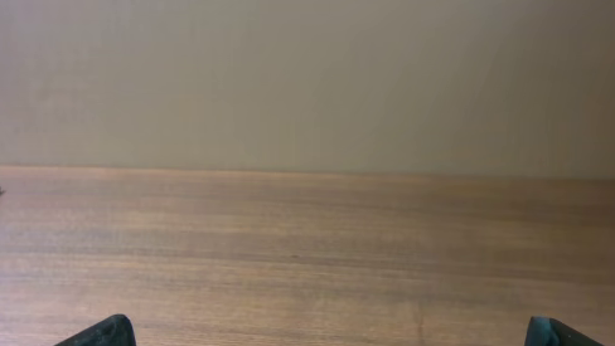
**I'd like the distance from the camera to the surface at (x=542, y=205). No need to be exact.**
Around 52 centimeters.

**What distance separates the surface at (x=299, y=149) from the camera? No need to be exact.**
It's roughly 63 centimeters from the lens.

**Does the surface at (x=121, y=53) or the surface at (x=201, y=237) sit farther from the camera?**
My answer is the surface at (x=121, y=53).

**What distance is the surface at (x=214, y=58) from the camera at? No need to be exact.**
Depth: 58 centimeters.

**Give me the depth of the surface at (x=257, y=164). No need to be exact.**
Roughly 64 centimeters from the viewpoint.

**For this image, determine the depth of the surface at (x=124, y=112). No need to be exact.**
That's 63 centimeters.

